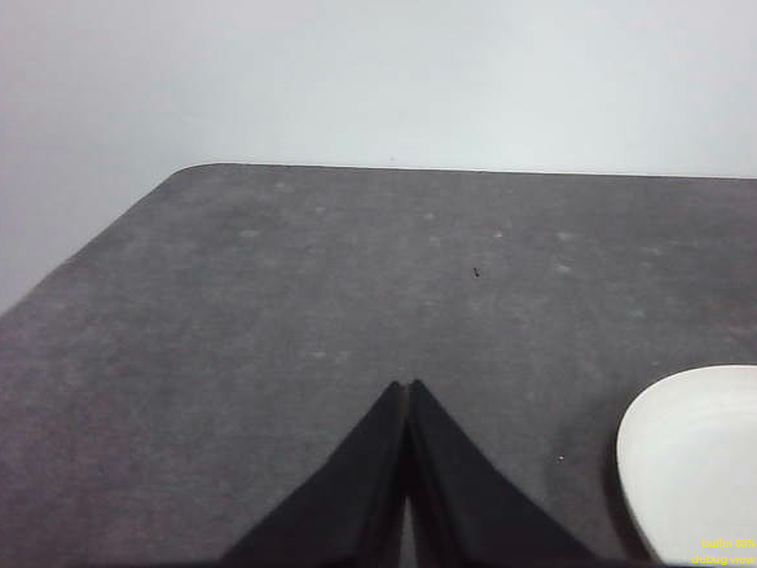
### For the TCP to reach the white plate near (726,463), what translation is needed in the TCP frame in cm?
right by 16.3, down by 13.5, forward by 14.3

